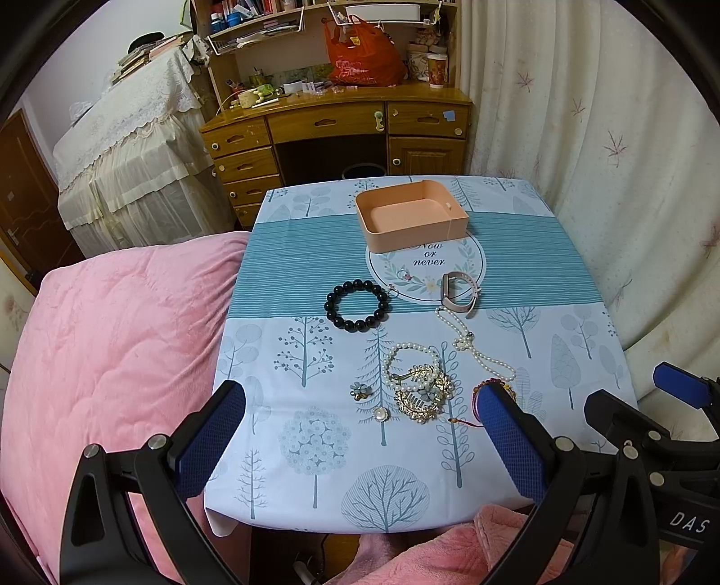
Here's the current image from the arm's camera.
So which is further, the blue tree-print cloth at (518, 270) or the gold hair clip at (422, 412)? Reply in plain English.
The farther one is the blue tree-print cloth.
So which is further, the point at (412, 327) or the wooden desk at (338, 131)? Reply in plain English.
The farther one is the wooden desk at (338, 131).
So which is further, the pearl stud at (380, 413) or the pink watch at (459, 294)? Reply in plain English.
The farther one is the pink watch.
